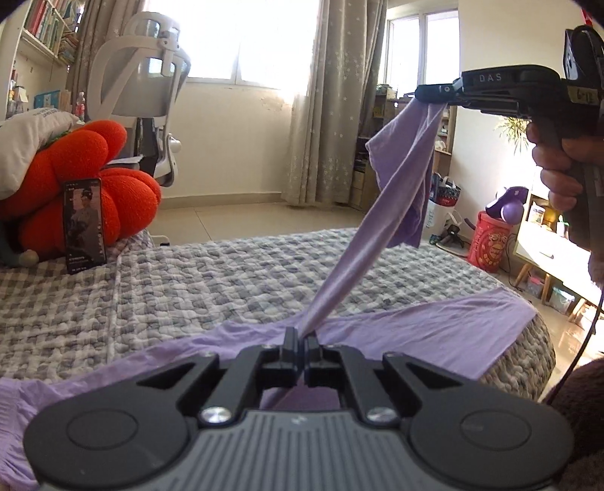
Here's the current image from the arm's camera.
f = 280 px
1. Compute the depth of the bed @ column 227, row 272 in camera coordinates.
Roughly 0.408 metres.
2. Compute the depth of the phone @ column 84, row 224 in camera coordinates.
Roughly 0.370 metres.
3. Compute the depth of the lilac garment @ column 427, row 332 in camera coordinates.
Roughly 0.299 metres.
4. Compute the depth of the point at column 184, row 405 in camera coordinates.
Roughly 0.062 metres.
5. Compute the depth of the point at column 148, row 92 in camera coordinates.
Roughly 0.820 metres.
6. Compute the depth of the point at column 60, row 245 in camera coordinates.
Roughly 0.373 metres.
